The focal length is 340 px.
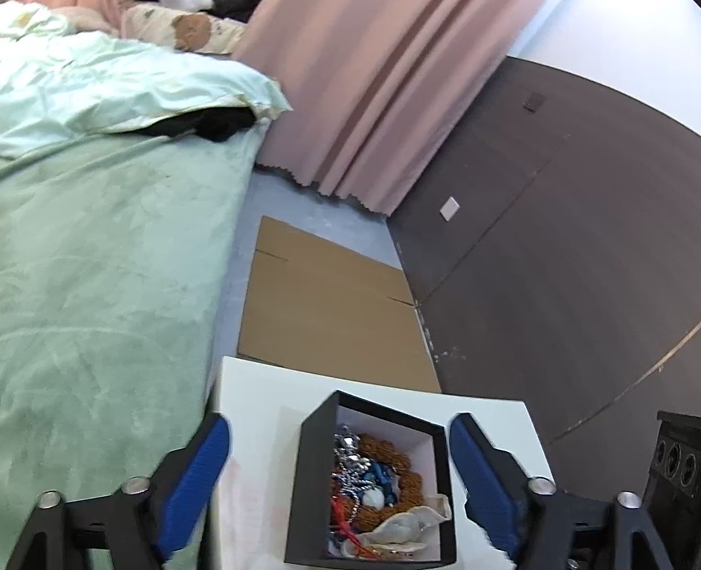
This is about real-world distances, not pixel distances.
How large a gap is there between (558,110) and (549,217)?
1.503 feet

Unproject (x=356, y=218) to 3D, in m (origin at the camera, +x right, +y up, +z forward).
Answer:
(0.032, 0.338, 1.686)

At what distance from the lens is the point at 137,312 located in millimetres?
236

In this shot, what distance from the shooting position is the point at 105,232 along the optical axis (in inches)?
10.75

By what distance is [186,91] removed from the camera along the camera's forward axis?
0.48 m

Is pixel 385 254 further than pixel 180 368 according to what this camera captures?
Yes

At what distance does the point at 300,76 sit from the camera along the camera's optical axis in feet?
4.06

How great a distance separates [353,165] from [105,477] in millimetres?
1551

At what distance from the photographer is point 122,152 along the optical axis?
1.229 feet

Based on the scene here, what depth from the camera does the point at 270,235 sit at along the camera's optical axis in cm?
120.6

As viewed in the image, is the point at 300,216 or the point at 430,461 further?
the point at 300,216

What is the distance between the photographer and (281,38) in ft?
3.69

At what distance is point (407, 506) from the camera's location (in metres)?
0.20

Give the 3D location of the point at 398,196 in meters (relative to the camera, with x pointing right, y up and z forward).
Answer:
(0.248, 0.456, 1.686)

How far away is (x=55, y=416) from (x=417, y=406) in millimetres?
329

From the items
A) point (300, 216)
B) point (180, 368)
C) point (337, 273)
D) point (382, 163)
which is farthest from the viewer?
point (382, 163)

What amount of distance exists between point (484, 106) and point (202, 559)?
5.683 feet

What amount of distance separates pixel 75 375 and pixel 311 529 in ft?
0.62

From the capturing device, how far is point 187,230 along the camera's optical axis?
13.62 inches

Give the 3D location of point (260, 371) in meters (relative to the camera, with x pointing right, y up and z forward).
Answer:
(-0.074, -0.071, 0.265)

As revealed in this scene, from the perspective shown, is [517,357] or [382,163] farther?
[382,163]

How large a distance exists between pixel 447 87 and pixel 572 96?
58.4cm

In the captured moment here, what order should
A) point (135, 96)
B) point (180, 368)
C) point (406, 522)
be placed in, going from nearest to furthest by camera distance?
1. point (406, 522)
2. point (180, 368)
3. point (135, 96)
